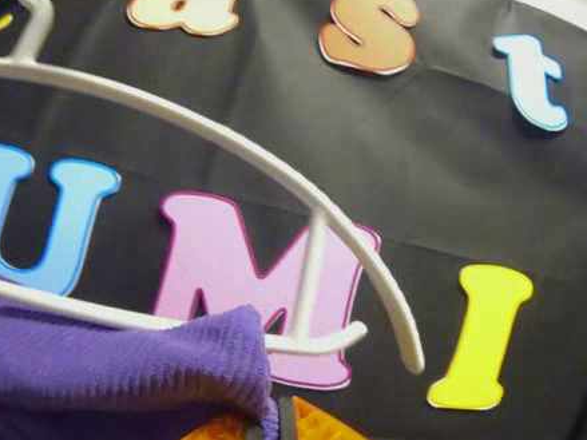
the spot at [260, 246] compared to the spot at [277, 15], nearer: spot at [260, 246]
distance the spot at [512, 218] to the spot at [284, 193] (cm): 41.3
the spot at [424, 58] z-depth (cm): 75.7
the spot at [439, 182] distance from lens (cm): 69.9
sensor-to-spot at [52, 179] distance (cm): 62.1
the spot at [284, 193] depth estimate (cm): 66.2
the spot at [512, 218] depth (from camera) (cm): 69.8
straight-line distance the spot at [260, 246] to the spot at [439, 182] (cm): 32.7
